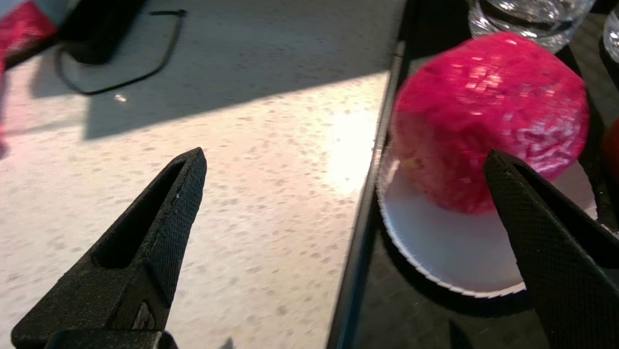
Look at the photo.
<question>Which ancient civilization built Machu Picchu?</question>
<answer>Machu Picchu was built by the Inca.</answer>
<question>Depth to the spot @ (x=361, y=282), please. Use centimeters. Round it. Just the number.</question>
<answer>19</answer>
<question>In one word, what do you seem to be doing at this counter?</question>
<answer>Tidying</answer>
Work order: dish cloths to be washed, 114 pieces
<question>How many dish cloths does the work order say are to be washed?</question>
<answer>114 pieces</answer>
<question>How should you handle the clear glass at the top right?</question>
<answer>Gently, keeping it upright</answer>
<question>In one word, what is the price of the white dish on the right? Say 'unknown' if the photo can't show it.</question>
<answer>Unknown</answer>
